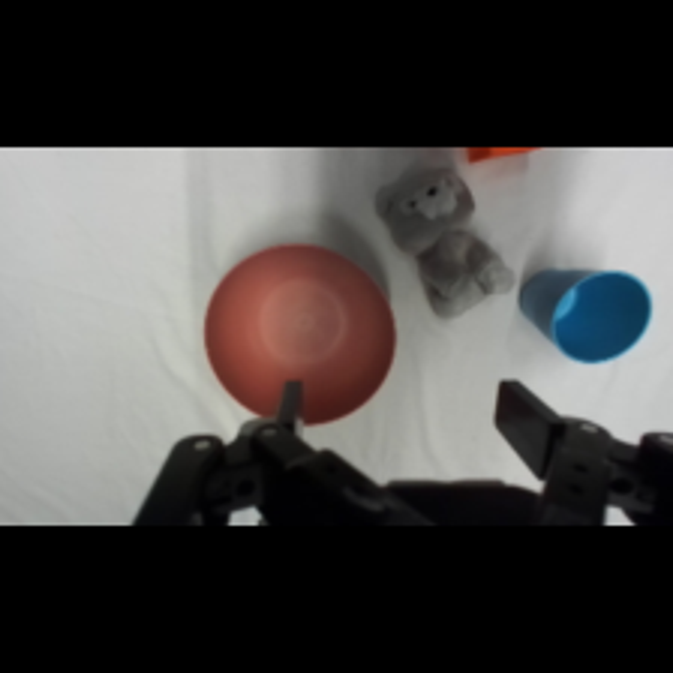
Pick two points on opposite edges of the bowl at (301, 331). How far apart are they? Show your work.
Actual size: about 17.5 cm
Edge pixels: (232, 268), (364, 400)
Apparent size = sqrt((364 - 232)^2 + (400 - 268)^2) = 187 px
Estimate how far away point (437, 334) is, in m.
0.39
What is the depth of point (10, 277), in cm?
38.1
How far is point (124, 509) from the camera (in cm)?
47.2
